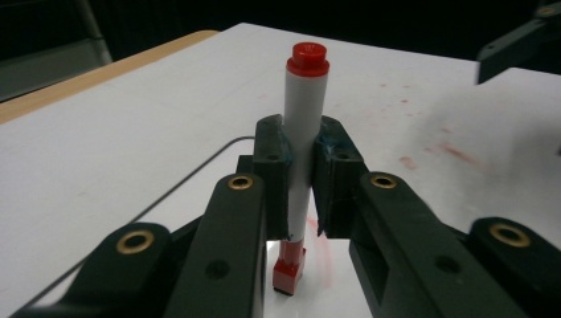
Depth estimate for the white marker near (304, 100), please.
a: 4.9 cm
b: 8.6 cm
b
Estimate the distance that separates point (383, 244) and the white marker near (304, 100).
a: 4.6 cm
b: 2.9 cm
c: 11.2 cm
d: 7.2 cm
a
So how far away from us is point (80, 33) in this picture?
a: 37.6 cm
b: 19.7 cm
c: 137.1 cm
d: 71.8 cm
c
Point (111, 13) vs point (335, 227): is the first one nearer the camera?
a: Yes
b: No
b
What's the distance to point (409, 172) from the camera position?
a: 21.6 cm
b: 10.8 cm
a
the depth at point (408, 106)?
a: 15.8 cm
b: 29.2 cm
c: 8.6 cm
b
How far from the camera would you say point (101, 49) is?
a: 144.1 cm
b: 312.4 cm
a
